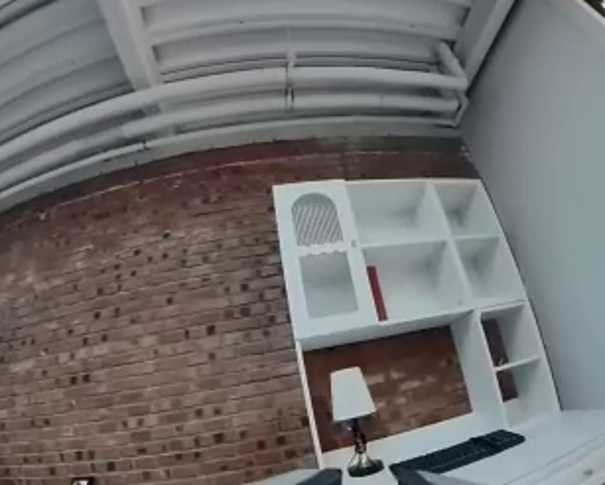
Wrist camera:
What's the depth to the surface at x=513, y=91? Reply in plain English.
Roughly 1383 mm.
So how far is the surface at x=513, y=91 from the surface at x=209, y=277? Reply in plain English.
1859 mm
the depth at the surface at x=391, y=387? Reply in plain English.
I'd say 1142 mm.
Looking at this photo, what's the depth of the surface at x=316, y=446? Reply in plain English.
Roughly 792 mm from the viewpoint.
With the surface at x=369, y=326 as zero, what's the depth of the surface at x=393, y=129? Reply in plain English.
971 mm more distance.
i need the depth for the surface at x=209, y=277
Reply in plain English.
Approximately 1443 mm.
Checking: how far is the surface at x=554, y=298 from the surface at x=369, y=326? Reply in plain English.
Looks like 956 mm.
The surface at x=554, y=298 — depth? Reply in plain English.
The depth is 1075 mm.
